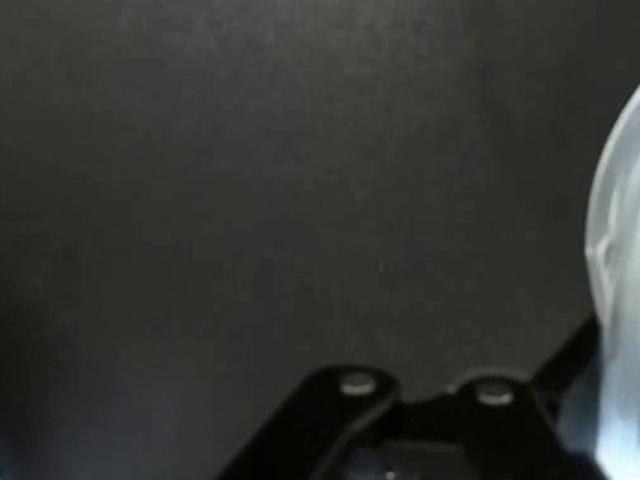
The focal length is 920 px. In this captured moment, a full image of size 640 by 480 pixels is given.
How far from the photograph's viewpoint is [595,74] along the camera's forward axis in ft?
0.678

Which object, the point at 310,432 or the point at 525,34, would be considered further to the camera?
the point at 525,34

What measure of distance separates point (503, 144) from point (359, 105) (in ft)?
0.117

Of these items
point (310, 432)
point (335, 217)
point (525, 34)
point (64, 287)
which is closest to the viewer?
point (310, 432)

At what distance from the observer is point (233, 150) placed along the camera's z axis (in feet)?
0.780

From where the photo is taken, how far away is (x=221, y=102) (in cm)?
23.4

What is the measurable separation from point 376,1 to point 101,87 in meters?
0.073

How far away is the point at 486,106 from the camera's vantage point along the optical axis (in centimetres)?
21.6

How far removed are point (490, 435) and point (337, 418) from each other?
20mm

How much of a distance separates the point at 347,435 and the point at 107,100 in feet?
0.490

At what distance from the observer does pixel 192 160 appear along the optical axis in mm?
242

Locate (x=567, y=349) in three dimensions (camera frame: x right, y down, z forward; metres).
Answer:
(0.040, 0.018, 0.146)

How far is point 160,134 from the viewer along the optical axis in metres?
0.241

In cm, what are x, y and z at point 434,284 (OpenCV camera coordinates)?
(3.0, 1.1, 23.7)

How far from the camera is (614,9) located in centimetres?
20.0

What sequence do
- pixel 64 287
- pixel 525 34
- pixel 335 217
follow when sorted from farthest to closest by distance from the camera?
pixel 64 287
pixel 335 217
pixel 525 34

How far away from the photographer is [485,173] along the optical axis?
0.729 ft

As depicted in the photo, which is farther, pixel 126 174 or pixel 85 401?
pixel 85 401

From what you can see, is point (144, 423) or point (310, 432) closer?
point (310, 432)

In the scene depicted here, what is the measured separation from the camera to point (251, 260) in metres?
0.248

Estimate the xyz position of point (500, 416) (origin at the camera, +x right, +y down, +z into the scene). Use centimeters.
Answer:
(2.3, 2.3, 11.7)

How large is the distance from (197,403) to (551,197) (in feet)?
0.387

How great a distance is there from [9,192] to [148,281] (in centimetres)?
4.2
